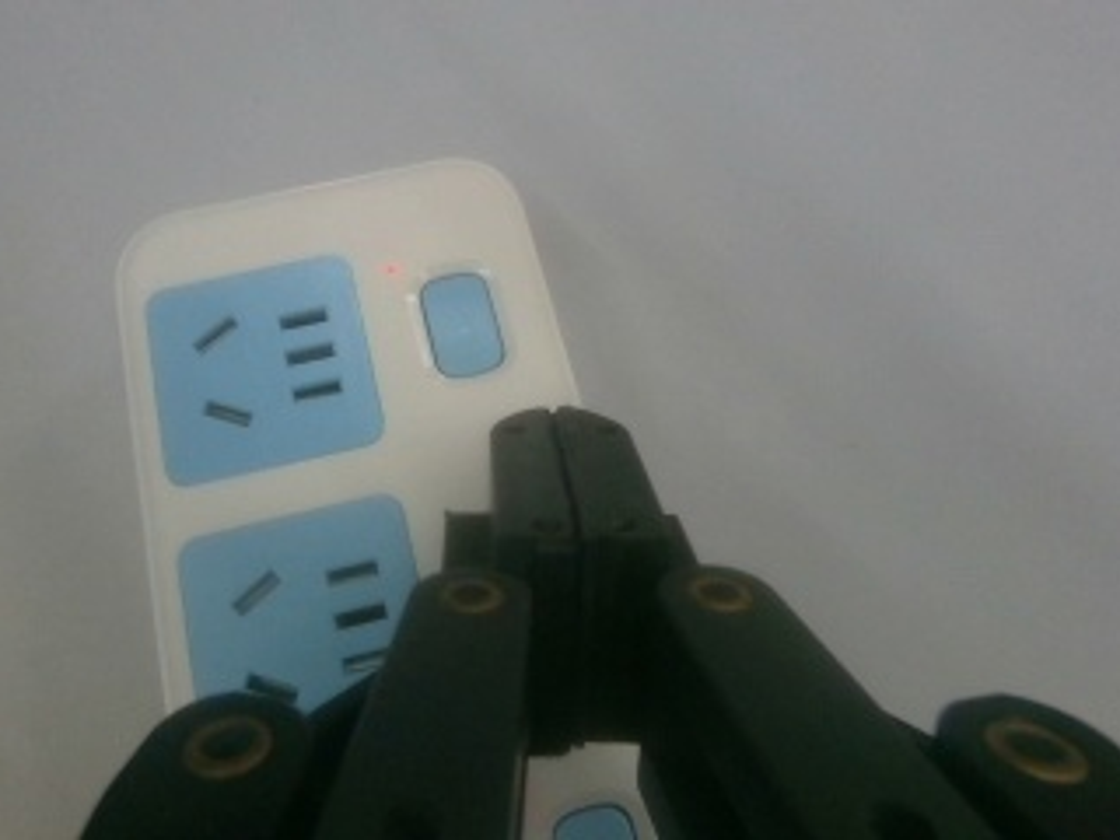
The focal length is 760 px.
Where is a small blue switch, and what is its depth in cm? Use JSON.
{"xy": [460, 323], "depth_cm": 12.5}
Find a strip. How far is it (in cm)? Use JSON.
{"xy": [323, 400], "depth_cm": 12.1}
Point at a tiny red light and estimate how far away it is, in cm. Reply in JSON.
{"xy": [390, 267], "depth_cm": 12.8}
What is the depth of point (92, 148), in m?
0.166
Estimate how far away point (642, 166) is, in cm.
16.8
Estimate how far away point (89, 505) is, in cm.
14.4
